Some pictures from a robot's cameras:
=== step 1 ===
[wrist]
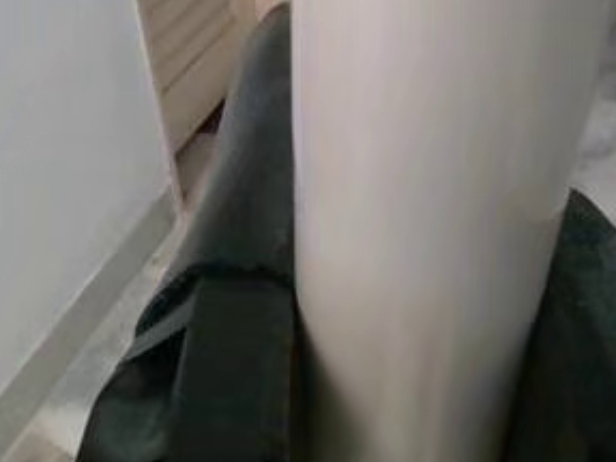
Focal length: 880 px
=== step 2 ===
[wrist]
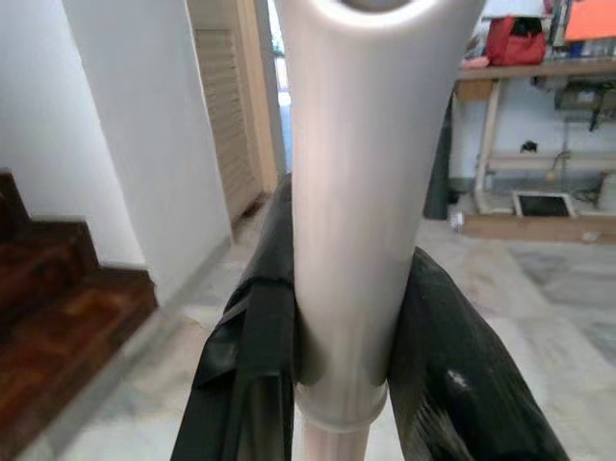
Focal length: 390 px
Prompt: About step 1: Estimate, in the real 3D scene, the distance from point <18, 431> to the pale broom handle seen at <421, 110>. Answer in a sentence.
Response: The real-world distance between point <18, 431> and the pale broom handle seen at <421, 110> is approximately 46.1 in.

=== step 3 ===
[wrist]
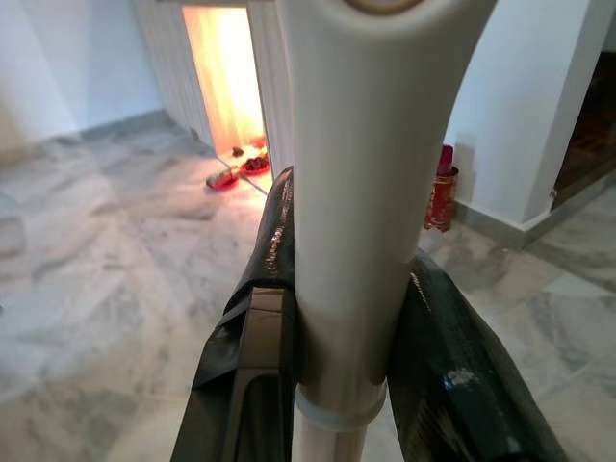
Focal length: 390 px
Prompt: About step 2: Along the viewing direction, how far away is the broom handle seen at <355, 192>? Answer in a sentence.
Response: Looking through the camera, the broom handle seen at <355, 192> is about 2.3 in away.

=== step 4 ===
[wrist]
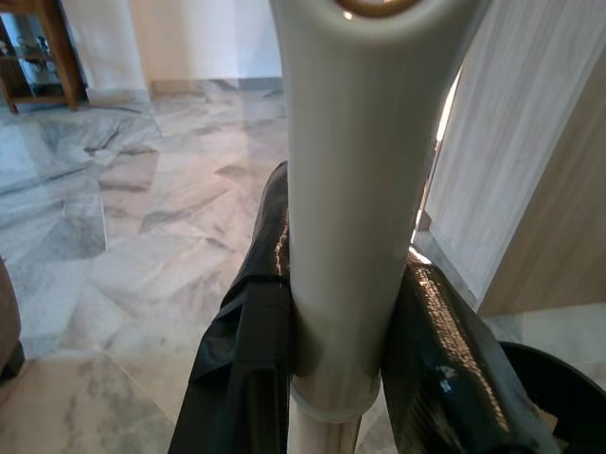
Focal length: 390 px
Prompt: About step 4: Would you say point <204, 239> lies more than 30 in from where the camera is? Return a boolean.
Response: True

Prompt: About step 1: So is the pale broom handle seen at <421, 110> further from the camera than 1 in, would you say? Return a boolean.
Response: True

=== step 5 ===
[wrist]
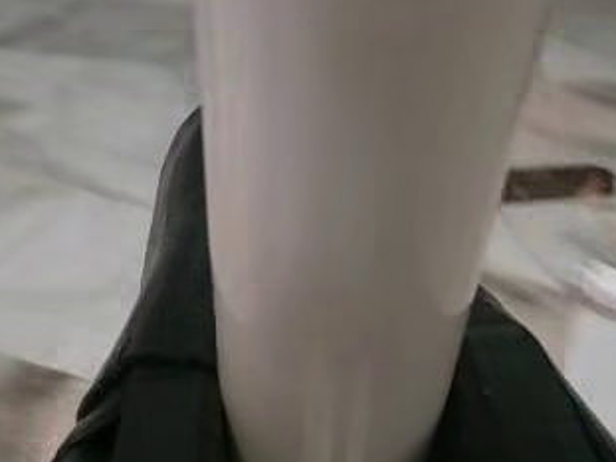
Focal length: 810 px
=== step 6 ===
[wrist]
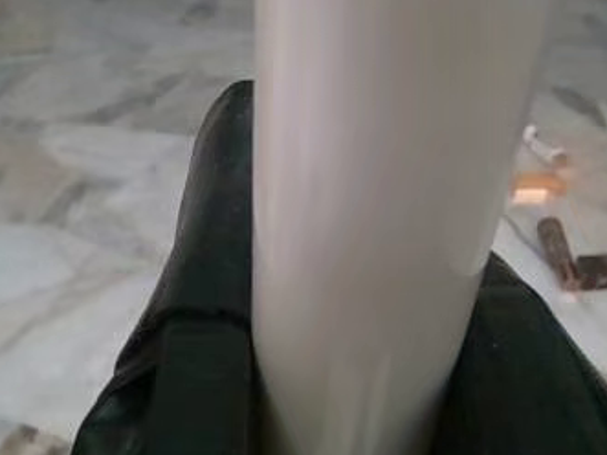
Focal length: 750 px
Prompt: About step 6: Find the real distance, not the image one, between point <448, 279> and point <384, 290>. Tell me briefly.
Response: As the crow flies, point <448, 279> to point <384, 290> is 0.2 in.

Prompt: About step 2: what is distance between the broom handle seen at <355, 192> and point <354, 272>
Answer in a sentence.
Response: The direct distance between the broom handle seen at <355, 192> and point <354, 272> works out to 0.5 in.

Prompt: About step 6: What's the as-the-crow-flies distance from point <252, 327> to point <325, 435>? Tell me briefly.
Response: The distance of point <252, 327> from point <325, 435> is about 0.5 in.

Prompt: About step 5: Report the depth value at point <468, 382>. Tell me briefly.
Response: Point <468, 382> lies at roughly 2.9 in from the camera.

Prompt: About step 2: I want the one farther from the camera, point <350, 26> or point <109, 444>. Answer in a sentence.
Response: Between point <350, 26> and point <109, 444>, the one lying at greater depth is point <109, 444>.

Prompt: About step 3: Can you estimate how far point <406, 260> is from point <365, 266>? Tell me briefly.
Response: The distance separating point <365, 266> and point <406, 260> is roughly 0.3 in.

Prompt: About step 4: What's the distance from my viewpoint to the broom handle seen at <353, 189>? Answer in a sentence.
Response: Looking through the camera, the broom handle seen at <353, 189> is about 2.3 in away.

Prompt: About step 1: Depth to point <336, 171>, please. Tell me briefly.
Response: Point <336, 171> lies at roughly 2.5 in from the camera.

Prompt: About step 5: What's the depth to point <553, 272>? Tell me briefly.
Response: The camera is separated from point <553, 272> by 45.4 in.

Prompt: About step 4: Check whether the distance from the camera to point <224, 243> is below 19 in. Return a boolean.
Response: False

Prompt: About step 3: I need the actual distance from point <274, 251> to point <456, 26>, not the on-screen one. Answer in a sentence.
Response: The direct distance between point <274, 251> and point <456, 26> works out to 1.9 in.

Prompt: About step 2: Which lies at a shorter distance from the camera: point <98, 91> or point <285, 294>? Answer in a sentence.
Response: Of point <98, 91> and point <285, 294>, the shallower in depth is point <285, 294>.

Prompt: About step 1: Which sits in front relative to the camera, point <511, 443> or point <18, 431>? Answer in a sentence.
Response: In the depth comparison of point <511, 443> and point <18, 431>, the closer one is point <511, 443>.

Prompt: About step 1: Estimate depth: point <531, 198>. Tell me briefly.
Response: The camera sees point <531, 198> at a depth of 2.4 in.

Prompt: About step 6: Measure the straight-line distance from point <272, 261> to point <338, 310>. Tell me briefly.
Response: distance from point <272, 261> to point <338, 310> is roughly 0.3 in

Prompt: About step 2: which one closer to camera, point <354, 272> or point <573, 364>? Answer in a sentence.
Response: Between point <573, 364> and point <354, 272>, the nearer to the camera turns out to be point <354, 272>.

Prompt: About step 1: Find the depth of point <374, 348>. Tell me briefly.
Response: The photo places point <374, 348> at a depth of 2.8 in.

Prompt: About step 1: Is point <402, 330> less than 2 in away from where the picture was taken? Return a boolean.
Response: False

